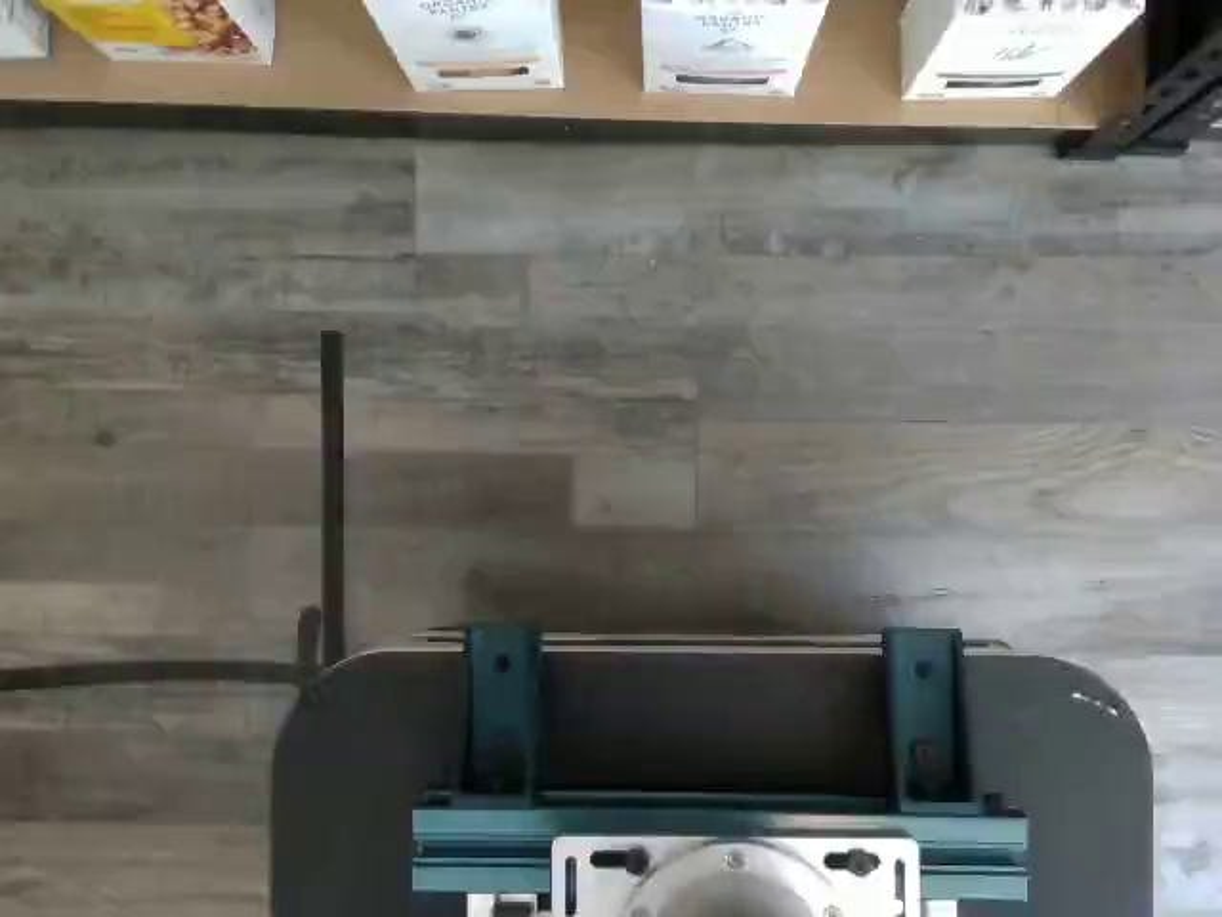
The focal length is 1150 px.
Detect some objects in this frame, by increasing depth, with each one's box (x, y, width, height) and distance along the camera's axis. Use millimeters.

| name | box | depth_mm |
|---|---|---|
| white box | [901, 0, 243, 99] | 798 |
| white box | [642, 0, 185, 96] | 813 |
| white box | [365, 0, 198, 92] | 826 |

